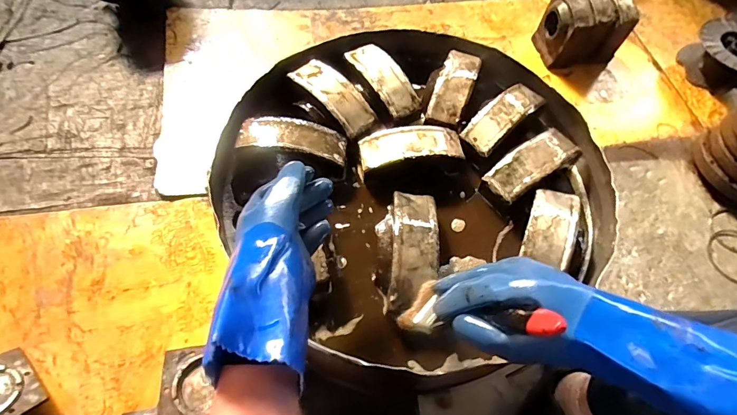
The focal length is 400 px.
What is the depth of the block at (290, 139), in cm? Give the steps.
Edge pixels: (240, 129), (345, 148)
Actual span ≈ 16.7 cm
Apparent span = √((345 − 240)² + (148 − 129)²) = 107 px
Depth = focal length × actual span ÷ apparent span = 400 × 16.7 ÷ 107 = 62.4 cm
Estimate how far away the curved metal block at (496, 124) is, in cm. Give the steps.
Edge pixels: (471, 146), (531, 90)
Actual span ≈ 13.5 cm
Apparent span = √((531 − 471)² + (146 − 90)²) = 82 px
Depth = focal length × actual span ÷ apparent span = 400 × 13.5 ÷ 82 = 65.9 cm
